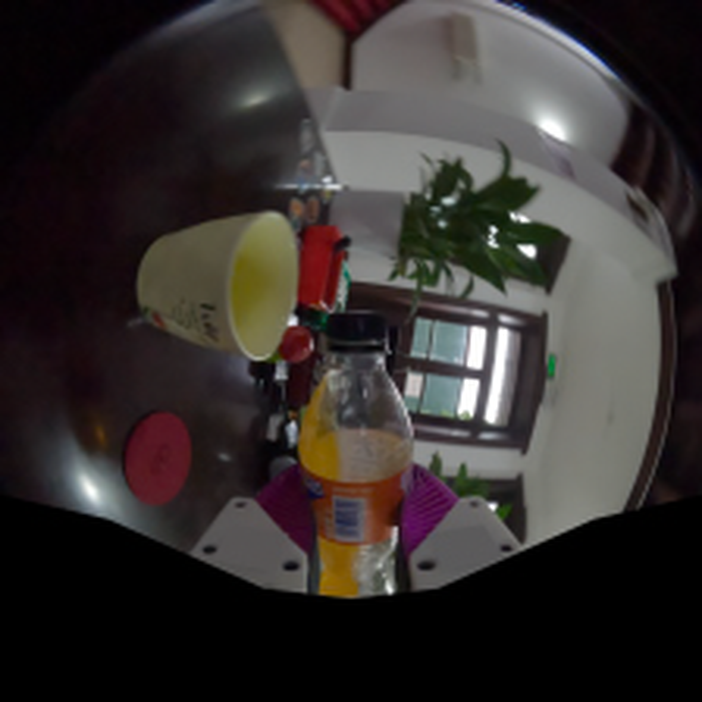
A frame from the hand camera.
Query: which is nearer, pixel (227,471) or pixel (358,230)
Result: pixel (227,471)
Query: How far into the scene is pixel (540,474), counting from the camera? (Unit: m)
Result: 2.70 m
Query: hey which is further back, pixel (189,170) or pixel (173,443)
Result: pixel (173,443)
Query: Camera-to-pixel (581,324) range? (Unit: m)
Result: 2.45 m
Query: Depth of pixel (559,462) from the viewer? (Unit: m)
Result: 2.36 m
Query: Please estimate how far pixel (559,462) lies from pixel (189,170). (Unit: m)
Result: 3.76 m
